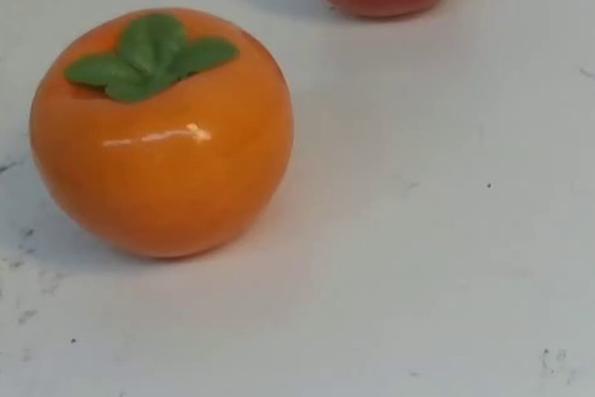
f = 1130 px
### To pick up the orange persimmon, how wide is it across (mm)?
81 millimetres.

